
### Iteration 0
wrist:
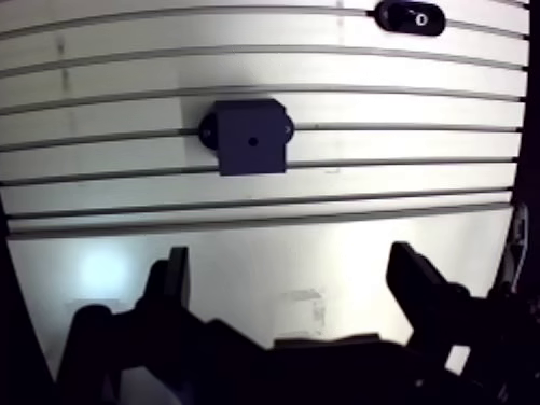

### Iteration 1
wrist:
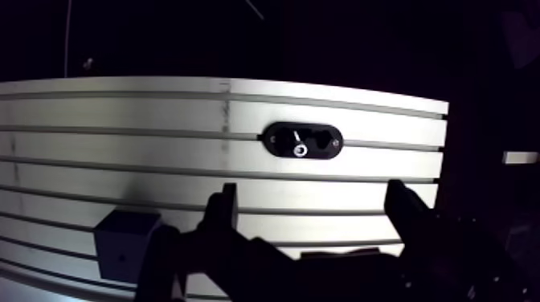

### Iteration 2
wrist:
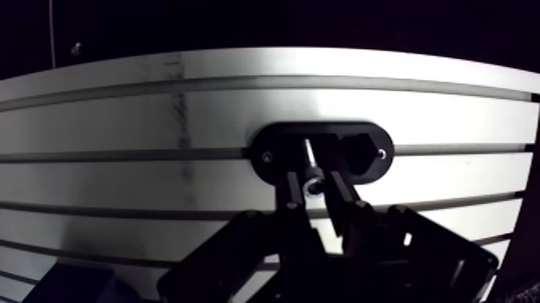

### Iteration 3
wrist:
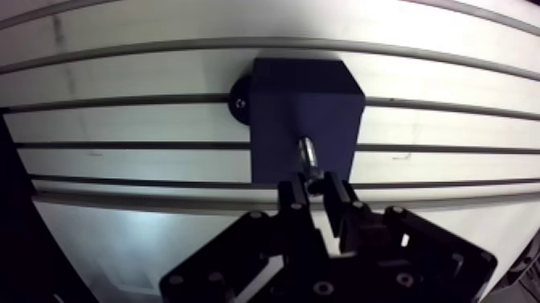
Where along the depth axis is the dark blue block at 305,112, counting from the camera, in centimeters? Around 20cm
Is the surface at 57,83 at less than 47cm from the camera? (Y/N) Y
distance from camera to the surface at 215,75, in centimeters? Around 26cm
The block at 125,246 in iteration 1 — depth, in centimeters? Around 34cm
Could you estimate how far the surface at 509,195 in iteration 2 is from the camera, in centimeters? Around 24cm
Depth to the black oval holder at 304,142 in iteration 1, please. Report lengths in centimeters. Around 37cm
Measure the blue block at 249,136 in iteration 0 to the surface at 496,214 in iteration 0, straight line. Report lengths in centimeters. Around 45cm
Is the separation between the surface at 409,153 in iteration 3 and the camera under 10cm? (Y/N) N
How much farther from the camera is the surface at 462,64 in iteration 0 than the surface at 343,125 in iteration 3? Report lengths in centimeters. 32cm
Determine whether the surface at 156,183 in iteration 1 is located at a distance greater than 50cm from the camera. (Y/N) N
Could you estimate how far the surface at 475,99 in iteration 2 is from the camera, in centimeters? Around 21cm
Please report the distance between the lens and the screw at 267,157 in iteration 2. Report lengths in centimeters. Around 21cm
